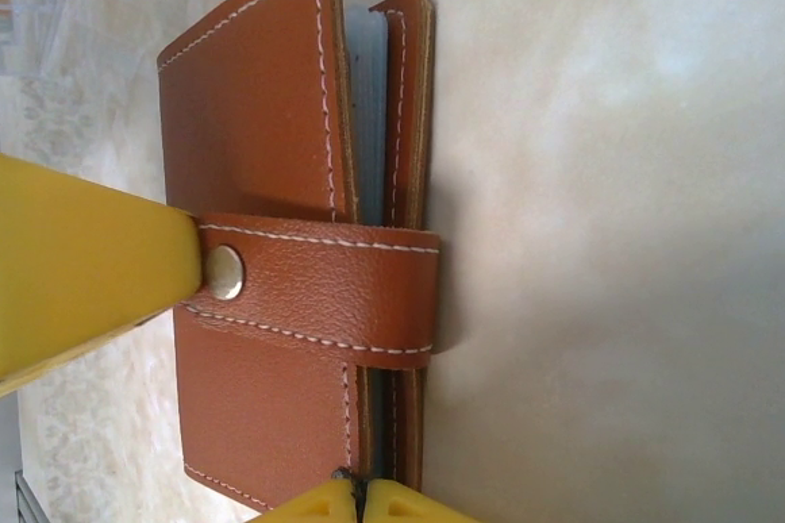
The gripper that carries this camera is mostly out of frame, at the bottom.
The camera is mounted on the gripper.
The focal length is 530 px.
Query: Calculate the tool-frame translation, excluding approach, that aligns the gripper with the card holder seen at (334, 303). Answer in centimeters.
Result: It's 0.5 cm to the left and 3.7 cm up in the gripper's frame.
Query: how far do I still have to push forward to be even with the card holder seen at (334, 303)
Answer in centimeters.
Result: 0.7 cm or so.
